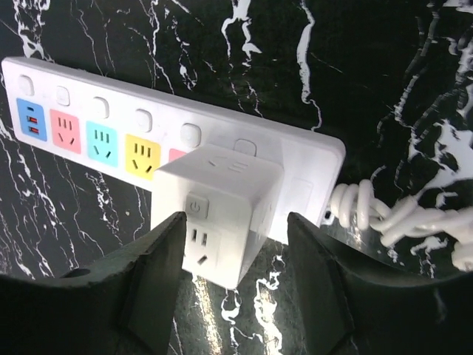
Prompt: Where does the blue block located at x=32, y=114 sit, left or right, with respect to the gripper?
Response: Left.

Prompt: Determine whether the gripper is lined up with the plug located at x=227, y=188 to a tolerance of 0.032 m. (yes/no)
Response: Yes.

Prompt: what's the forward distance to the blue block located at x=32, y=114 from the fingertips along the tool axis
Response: 13.6 cm.

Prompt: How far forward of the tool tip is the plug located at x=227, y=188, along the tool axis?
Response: 0.8 cm.

